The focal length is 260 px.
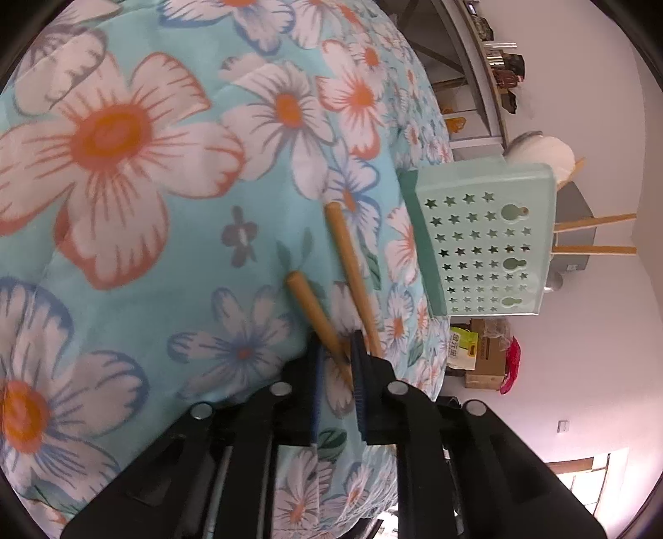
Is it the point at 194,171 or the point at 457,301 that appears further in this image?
the point at 457,301

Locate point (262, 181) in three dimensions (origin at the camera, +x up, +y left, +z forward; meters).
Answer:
(0.032, 0.023, 0.077)

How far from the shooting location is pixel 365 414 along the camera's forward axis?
0.232ft

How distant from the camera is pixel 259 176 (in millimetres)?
76

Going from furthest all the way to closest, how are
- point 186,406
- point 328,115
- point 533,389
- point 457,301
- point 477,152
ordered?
point 477,152 → point 533,389 → point 457,301 → point 328,115 → point 186,406

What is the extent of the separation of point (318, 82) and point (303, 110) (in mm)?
29

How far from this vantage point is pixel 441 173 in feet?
0.636

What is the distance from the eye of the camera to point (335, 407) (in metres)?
0.115

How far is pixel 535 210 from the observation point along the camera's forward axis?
15.1cm

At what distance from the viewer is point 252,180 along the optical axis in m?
0.074

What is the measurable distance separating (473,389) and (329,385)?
6.492ft

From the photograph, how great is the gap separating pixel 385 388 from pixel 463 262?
0.194 metres

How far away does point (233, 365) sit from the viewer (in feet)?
0.228

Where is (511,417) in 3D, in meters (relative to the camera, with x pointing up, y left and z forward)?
(-1.011, -1.320, 1.309)

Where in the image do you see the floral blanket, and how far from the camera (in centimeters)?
(166, 249), 5.3 centimeters

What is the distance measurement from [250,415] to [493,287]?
0.262 m

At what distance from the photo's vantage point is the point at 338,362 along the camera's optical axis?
0.366ft

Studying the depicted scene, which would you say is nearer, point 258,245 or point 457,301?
point 258,245
